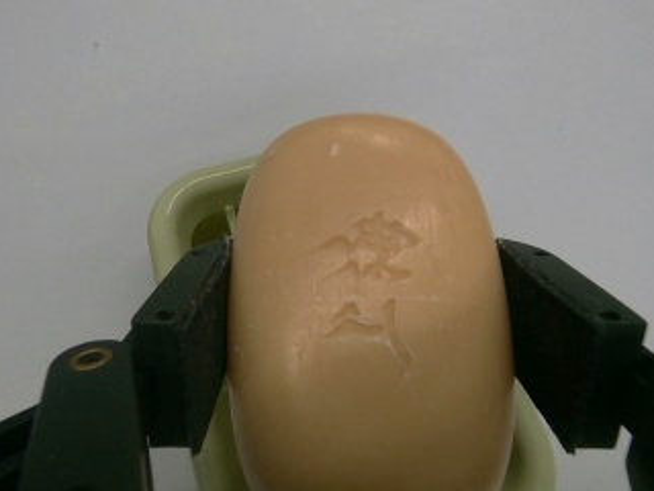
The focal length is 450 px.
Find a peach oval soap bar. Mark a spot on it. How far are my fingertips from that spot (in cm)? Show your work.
Where the fingertips would meet: at (354, 275), depth ≈ 11.4 cm
Peach oval soap bar: at (372, 346), depth ≈ 7.3 cm
Forward = object depth - fingertip depth = 7.3 - 11.4 = -4.1 cm
Right of the fingertips ≈ 0.0 cm
Down from the fingertips ≈ 0.9 cm
Total distance = √(forward² + right² + down²) = √((-4.1)² + 0.0² + 0.9²) = 4.2 cm
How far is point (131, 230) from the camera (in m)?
0.165
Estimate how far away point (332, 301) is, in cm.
7.5
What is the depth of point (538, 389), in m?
0.079
